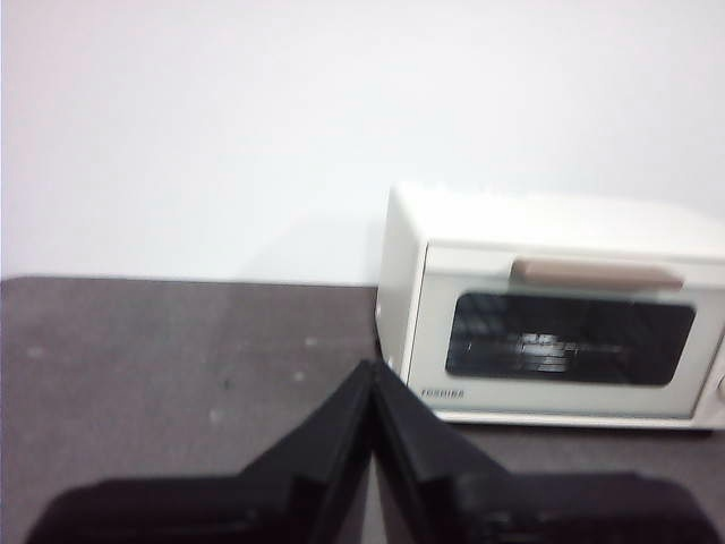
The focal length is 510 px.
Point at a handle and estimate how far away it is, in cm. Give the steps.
Position in the image: (529, 271)
Opposite edges: (511, 270), (682, 280)
Size in the image = √((682 − 511)² + (280 − 270)²) = 171 px
Actual size ≈ 13.8 cm
Distance = focal length × actual size / size in the image = 510 × 13.8 / 171 = 41.2 cm
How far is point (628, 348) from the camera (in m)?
0.48
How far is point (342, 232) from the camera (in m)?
0.78
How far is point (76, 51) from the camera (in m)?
0.65
